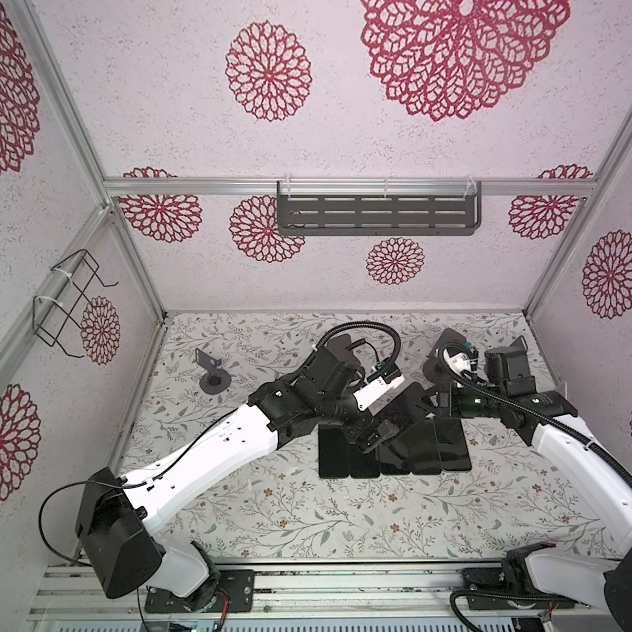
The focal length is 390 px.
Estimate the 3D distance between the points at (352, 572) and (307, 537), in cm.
11.0
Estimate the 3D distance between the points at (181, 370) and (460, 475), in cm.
78.0
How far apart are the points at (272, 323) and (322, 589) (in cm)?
73.2
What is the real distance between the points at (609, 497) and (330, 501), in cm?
54.7
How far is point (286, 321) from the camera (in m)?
1.222
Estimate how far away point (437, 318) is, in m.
1.235
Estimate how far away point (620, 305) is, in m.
0.914
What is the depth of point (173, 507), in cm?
44.3
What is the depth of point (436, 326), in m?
1.213
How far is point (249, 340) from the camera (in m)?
1.178
